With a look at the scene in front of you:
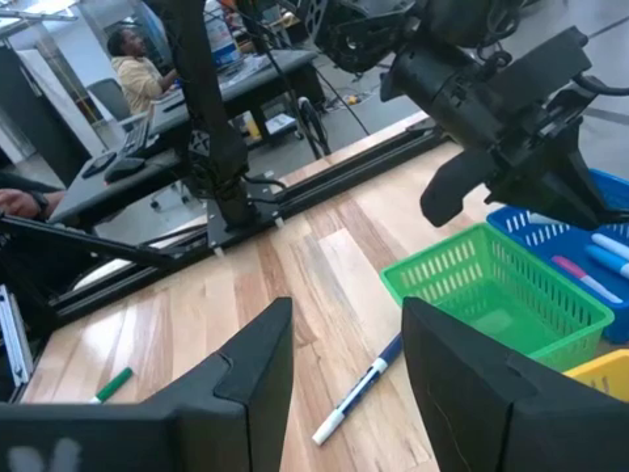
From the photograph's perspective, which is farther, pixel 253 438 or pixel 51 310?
pixel 51 310

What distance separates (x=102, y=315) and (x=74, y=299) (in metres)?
0.089

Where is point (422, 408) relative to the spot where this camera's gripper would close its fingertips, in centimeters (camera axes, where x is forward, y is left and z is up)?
(-1.7, -1.5, -1.8)

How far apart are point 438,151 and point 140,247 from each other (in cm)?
49.6

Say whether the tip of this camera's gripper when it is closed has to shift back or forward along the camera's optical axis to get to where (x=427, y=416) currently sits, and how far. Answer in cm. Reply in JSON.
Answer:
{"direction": "back", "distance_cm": 2.1}

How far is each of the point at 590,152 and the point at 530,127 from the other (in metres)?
2.038

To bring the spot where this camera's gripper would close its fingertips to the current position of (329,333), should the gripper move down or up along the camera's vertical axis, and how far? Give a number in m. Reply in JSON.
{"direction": "down", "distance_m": 0.082}

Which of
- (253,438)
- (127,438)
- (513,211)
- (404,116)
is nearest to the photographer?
(127,438)

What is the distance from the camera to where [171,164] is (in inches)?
41.27

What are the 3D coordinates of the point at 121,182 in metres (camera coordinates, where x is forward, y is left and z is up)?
(1.041, 0.480, 0.131)

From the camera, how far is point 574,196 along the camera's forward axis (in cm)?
32.0

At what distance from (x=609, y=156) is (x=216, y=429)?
7.623 feet

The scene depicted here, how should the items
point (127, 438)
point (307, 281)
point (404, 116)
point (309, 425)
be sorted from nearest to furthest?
1. point (127, 438)
2. point (309, 425)
3. point (307, 281)
4. point (404, 116)

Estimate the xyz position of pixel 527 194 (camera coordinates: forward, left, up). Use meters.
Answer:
(0.331, -0.165, 0.032)

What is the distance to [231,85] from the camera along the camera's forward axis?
107.6 cm

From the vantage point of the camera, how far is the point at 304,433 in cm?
35.4

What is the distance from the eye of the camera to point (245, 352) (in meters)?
0.074

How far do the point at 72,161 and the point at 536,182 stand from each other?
423.4 cm

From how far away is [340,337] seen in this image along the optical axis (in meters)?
0.430

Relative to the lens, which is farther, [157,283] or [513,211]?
[157,283]

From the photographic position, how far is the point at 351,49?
0.363 metres

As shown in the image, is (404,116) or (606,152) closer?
(606,152)

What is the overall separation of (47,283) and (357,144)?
61.2cm

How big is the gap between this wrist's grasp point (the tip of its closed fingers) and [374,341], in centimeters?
31.4

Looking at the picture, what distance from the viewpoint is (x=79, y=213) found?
1013 millimetres

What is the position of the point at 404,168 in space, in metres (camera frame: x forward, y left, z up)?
(0.678, -0.142, 0.107)

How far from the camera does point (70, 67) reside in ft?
13.722
